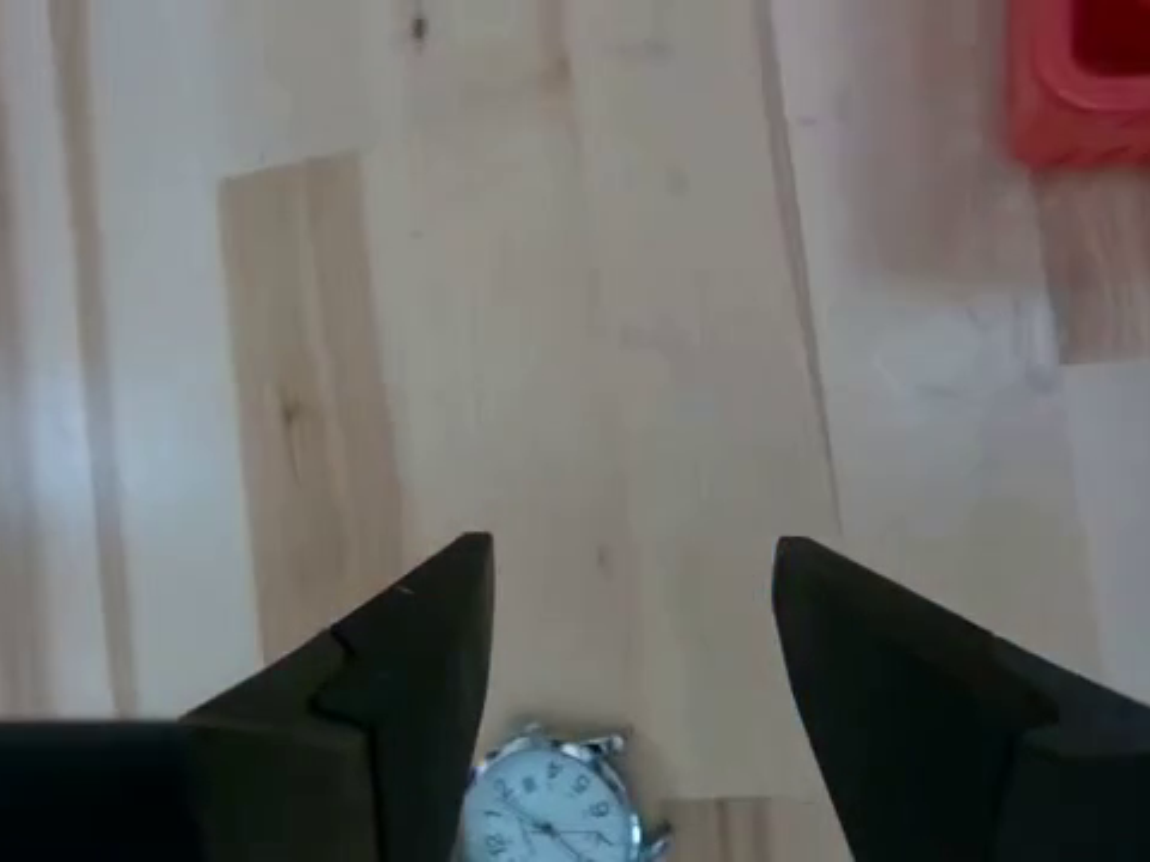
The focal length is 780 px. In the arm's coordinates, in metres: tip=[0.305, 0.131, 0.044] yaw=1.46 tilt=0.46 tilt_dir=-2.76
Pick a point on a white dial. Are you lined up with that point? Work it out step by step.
White dial: at (559, 805)
Going straight down, the gripper lands at: (675, 538)
Gap right in the image ≈ -0.023 m
Gap up in the image ≈ -0.055 m
Image right, in the arm's axes = (cos(yaw), sin(yaw)) = (cos(1.46), sin(1.46)) = (0.111, 0.994)
Image up, in the arm's axes = (-sin(yaw), cos(yaw)) = (-0.994, 0.111)
Move = gap right × image right + gap up × image up = -0.023 × (0.111, 0.994) + (-0.055) × (-0.994, 0.111) = (0.052, -0.029) m
New position = tip + move = (0.305, 0.131) + (0.052, -0.029) = (0.357, 0.102) m
Length of the move = √(0.052² + (-0.029)²) = 0.060 m
Lined up (within 0.02 m)? 0.060 ≥ 0.02, so no
